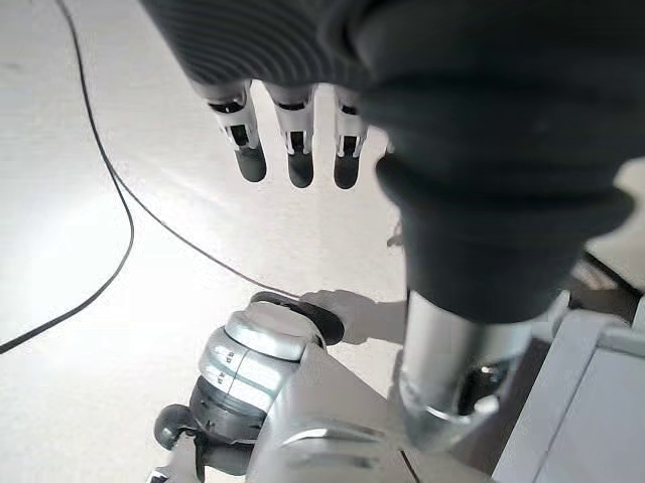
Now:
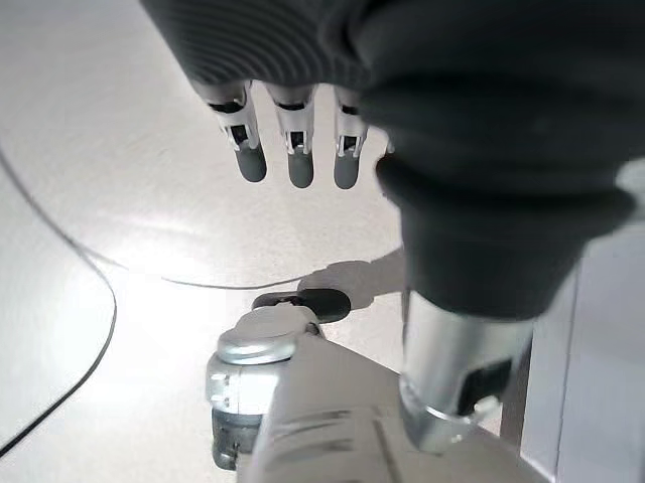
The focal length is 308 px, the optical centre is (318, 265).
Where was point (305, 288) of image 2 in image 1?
[306, 302]
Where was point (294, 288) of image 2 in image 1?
[296, 297]
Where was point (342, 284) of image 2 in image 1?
[342, 312]
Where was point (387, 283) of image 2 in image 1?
[386, 328]
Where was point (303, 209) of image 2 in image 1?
[334, 228]
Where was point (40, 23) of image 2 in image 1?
out of view
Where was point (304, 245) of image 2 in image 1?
[323, 260]
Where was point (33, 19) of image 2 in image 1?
out of view
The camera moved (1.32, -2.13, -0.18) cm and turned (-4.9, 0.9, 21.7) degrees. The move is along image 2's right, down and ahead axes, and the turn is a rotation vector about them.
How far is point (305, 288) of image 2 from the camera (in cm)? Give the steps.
Match in image 1: (306, 302)
Lens distortion: small
Without the rotation = (306, 302) rotated by (4.9, -0.9, -21.7) degrees = (311, 279)
Disparity in y = 279 - 288 = -9 px, too small to triangulate
Estimated depth ≈ 65.3 cm
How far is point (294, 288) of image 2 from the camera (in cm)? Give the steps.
Match in image 1: (296, 297)
Lens distortion: small
Without the rotation = (296, 297) rotated by (4.9, -0.9, -21.7) degrees = (300, 278)
Disparity in y = 278 - 288 = -10 px
Pixels from centre = 278 - 265 = 13 px
Depth = (focal length * move down - pixels from centre * move ahead) / disparity = (308 * (-2.13) - 13 * (-0.18)) / (-10) = (-656.04 - (-2.34)) / (-10) = -653.7 / (-10) = 65.4 cm
